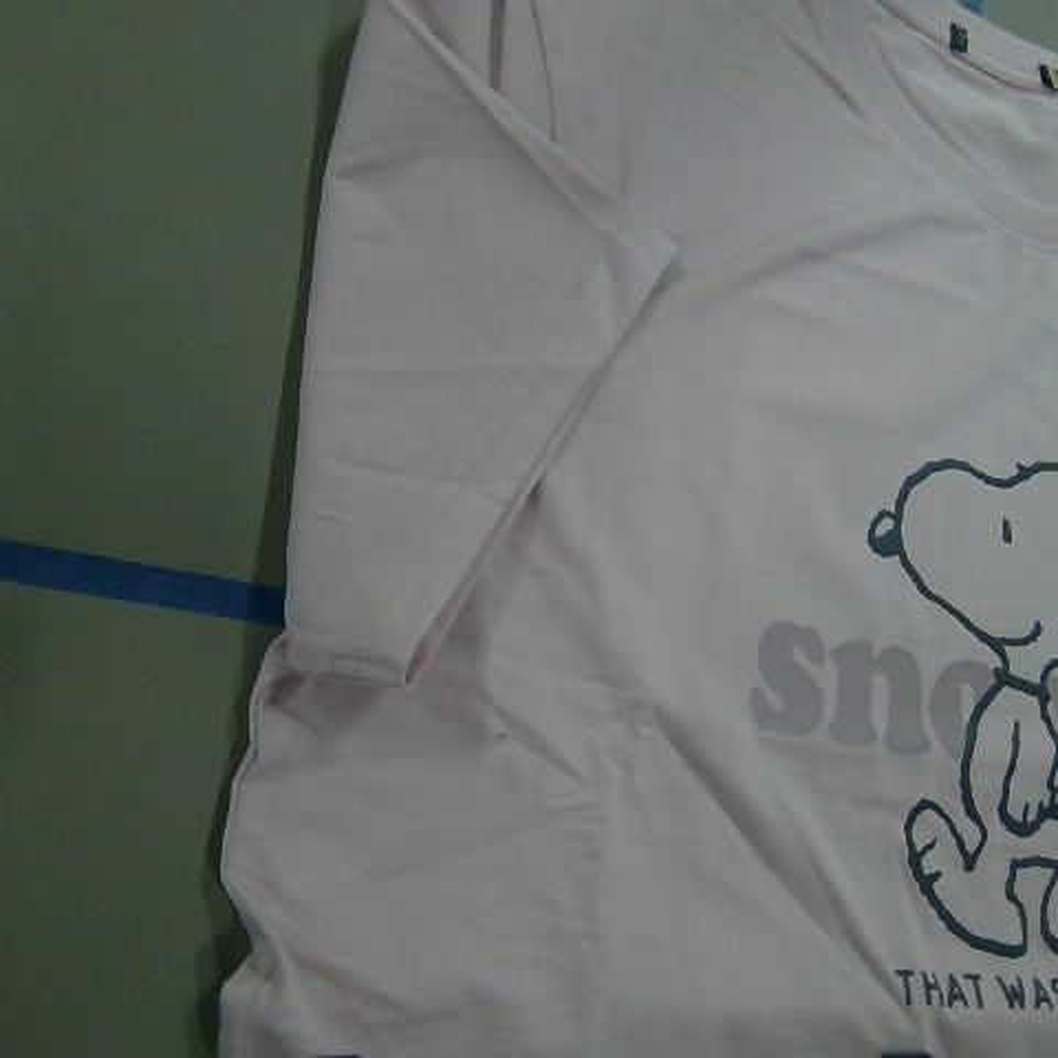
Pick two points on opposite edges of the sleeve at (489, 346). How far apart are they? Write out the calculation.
Physical size ≈ 9.1 cm
Opposite edges: (308, 325), (606, 360)
Size in pixels = sqrt((606 - 308)^2 + (360 - 325)^2) = 300 px
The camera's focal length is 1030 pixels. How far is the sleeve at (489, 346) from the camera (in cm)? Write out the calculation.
Depth = focal length * physical size / size in pixels = 1030 * 9.1 / 300 = 31.2 cm
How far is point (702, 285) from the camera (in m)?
0.338
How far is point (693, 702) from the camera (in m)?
0.308
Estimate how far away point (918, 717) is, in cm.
33.8
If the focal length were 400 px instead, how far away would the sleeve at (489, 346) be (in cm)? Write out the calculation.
Depth = focal length * physical size / size in pixels = 400 * 9.1 / 300 = 12.1 cm
